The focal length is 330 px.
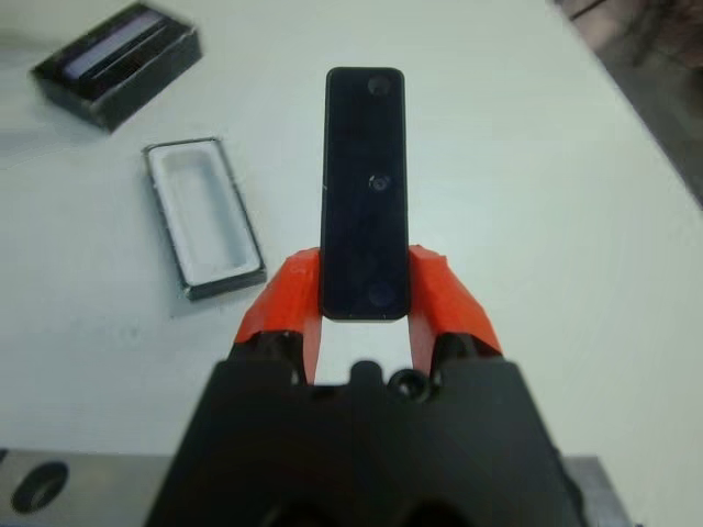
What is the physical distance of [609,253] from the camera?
1.062ft

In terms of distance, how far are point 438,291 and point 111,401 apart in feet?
0.621

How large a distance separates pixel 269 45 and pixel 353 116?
25.5 centimetres

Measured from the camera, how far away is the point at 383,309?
0.341 feet

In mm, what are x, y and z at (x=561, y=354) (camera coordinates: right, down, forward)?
(163, 58, 267)

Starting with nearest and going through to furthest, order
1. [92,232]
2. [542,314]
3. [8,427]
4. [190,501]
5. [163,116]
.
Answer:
[190,501] < [8,427] < [92,232] < [163,116] < [542,314]

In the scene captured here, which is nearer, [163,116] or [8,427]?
[8,427]

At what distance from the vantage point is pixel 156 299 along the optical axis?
0.199m

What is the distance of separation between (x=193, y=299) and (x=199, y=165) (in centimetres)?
9.9

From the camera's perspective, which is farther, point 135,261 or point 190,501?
point 135,261

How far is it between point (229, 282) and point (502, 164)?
0.923 ft

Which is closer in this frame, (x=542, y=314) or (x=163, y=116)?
(x=163, y=116)

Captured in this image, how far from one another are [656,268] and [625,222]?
0.056m

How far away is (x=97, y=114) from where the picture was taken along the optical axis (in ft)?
0.687

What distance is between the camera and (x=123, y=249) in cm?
20.4

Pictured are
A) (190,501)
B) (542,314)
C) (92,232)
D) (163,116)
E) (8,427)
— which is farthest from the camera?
(542,314)

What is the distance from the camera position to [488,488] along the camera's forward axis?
0.142ft

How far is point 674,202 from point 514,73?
0.814 ft

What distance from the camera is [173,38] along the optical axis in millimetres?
241

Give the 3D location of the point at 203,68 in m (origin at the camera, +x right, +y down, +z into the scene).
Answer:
(-0.130, -0.177, 0.269)

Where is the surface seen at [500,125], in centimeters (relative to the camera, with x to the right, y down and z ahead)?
(14.7, -16.7, 34.6)

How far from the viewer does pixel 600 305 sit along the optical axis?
0.975 feet

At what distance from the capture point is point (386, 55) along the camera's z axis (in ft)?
1.104
